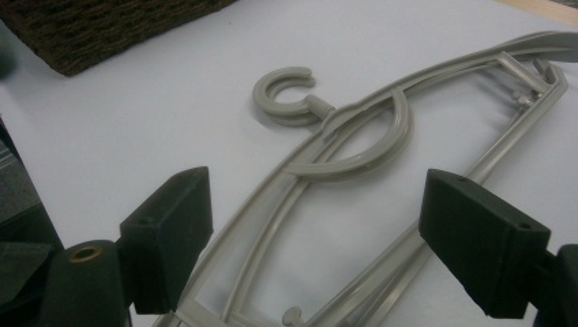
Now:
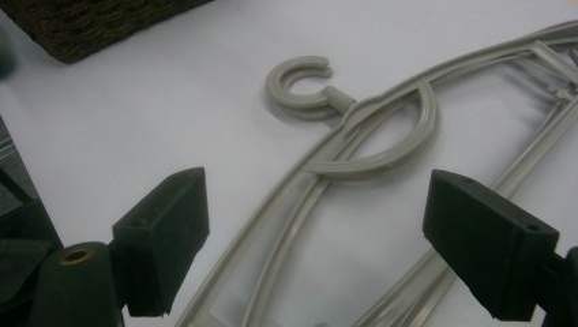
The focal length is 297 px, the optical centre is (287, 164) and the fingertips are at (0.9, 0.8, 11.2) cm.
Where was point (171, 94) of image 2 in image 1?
[165, 104]
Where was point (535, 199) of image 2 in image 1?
[498, 193]
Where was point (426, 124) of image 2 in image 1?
[398, 128]
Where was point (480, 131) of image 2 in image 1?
[450, 134]
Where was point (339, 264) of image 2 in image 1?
[316, 257]
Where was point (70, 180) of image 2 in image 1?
[70, 184]
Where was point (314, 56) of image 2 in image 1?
[298, 67]
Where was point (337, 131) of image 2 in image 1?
[316, 136]
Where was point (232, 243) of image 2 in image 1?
[217, 238]
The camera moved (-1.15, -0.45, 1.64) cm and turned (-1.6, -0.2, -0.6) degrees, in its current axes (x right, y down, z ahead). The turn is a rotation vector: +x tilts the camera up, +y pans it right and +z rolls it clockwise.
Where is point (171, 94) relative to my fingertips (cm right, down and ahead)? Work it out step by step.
In image 1: (165, 104)
Lens distortion: small
Corrected for the turn = (165, 104) rotated by (1.6, 0.2, 0.6) degrees = (166, 94)
Shift in x = 166 - 171 = -5 px, too small to triangulate
Depth ~ 25.3 cm
Right of the camera = (x - centre x) * depth / focal length = (171 - 287) * 25.3 / 297 = -9.9 cm
Down from the camera = (y - centre y) * depth / focal length = (94 - 164) * 25.3 / 297 = -6.0 cm
Offset = (right, down, depth) - fingertips = (-9.9, -6.0, 25.3) - (0.9, 0.8, 11.2) = (-10.8, -6.8, 14.1) cm
Would closing now pinch that exact spot? no
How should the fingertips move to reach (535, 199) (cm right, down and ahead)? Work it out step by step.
In image 1: (498, 193)
Lens distortion: small
Corrected for the turn = (498, 193) rotated by (1.6, 0.2, 0.6) degrees = (499, 187)
Shift in x = 499 - 535 = -36 px
Pixels from centre = 499 - 287 = 212 px
Depth = (focal length * move right - pixels from centre * move ahead) / shift = (297 * (-1.15) - 212 * 1.64) / (-36) = (-341.55 - 347.68) / (-36) = -689.23 / (-36) = 19.1 cm
Right of the camera ~ 16.1 cm
Down from the camera ~ 2.3 cm
Offset = (right, down, depth) - fingertips = (16.1, 2.3, 19.1) - (0.9, 0.8, 11.2) = (15.2, 1.5, 7.9) cm
Would closing now pinch that exact spot? no
